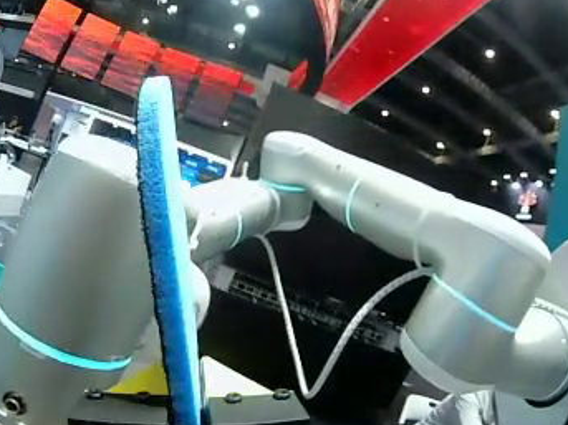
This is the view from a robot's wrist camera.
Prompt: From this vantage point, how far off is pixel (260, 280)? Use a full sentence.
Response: The scene depth at pixel (260, 280) is 2.43 m.

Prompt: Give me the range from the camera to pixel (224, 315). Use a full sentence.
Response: The scene depth at pixel (224, 315) is 2.24 m.

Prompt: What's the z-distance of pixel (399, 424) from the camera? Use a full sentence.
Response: From the viewpoint of this photo, pixel (399, 424) is 1.40 m away.

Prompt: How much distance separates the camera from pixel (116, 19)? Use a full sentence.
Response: From where the picture was taken, pixel (116, 19) is about 5.92 m away.

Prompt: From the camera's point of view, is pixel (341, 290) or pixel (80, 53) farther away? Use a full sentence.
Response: Of pixel (80, 53) and pixel (341, 290), the camera is farther from pixel (80, 53).

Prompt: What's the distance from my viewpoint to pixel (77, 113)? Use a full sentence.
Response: Looking through the camera, pixel (77, 113) is about 5.56 m away.

